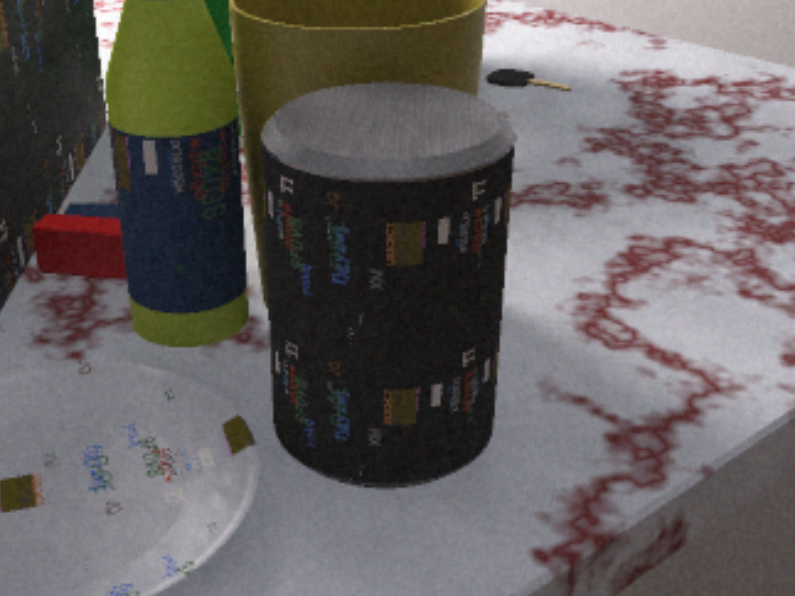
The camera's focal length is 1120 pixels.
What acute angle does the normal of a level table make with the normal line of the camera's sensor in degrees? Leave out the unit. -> 62
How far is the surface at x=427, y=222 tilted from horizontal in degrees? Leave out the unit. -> 90
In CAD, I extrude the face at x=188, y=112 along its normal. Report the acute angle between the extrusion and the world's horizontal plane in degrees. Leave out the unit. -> 0
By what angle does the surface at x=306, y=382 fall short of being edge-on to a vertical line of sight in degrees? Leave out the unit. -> 0
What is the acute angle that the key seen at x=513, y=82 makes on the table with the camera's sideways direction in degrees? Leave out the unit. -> 34
